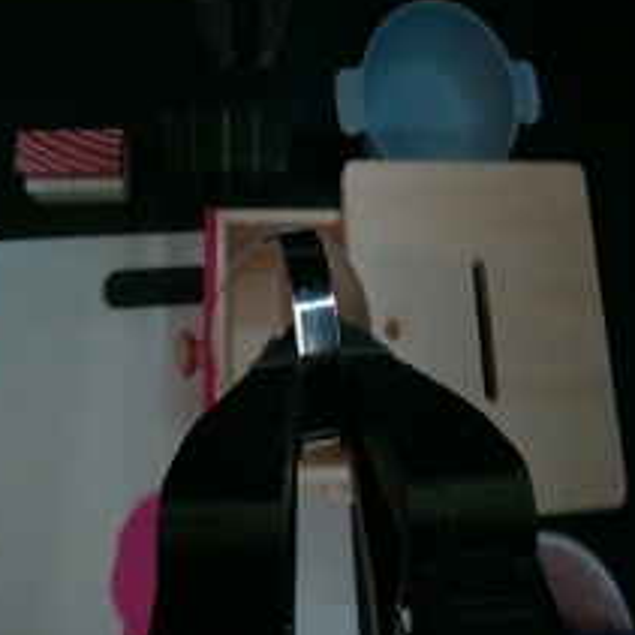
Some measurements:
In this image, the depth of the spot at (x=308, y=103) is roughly 39.0 cm.
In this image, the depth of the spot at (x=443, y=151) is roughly 39.2 cm.
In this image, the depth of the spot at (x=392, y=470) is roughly 8.4 cm.
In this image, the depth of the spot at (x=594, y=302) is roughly 27.7 cm.
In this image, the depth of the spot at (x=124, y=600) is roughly 31.6 cm.
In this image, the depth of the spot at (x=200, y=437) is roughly 8.3 cm.
